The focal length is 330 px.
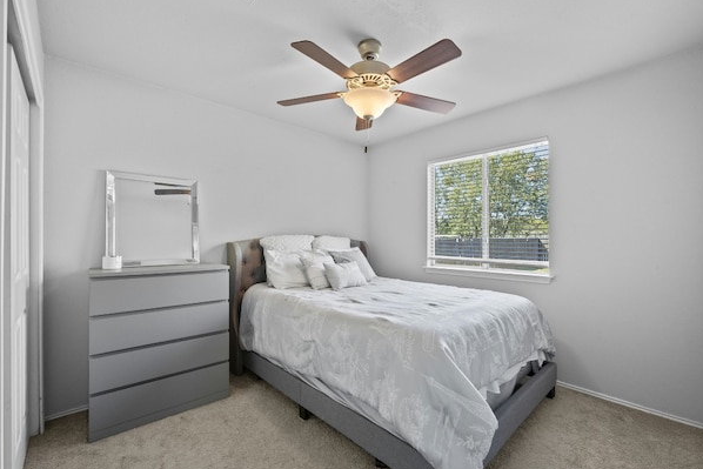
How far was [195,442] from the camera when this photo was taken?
200cm

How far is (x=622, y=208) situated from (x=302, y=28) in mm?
2625

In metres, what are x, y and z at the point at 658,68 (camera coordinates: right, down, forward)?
(2.20, -1.18, 2.28)

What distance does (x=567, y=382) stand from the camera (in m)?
2.69

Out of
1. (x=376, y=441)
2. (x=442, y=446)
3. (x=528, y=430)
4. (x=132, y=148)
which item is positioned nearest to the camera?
(x=442, y=446)

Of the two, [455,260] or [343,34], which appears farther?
[455,260]

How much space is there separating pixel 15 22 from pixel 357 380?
7.30 feet

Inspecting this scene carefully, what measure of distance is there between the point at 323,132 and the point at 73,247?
2.63m

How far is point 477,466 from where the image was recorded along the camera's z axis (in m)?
1.38

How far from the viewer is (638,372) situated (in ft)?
7.67

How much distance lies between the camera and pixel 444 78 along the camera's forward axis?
8.41 ft

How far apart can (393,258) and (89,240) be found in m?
3.02

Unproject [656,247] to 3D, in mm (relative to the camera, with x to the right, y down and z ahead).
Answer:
(2192, 94, 2282)

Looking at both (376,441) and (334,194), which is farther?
(334,194)

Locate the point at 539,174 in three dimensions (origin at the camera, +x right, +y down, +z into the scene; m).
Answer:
(1.71, -0.54, 2.93)

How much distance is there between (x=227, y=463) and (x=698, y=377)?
3.04m

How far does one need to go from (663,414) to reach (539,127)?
93.8 inches

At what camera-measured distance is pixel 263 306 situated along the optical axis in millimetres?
2685

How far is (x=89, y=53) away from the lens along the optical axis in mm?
2321

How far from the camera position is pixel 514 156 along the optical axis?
3.10 meters

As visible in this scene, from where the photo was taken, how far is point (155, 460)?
1.84m

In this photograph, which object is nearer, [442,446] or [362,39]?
[442,446]

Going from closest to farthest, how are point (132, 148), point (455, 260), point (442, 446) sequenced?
point (442, 446), point (132, 148), point (455, 260)
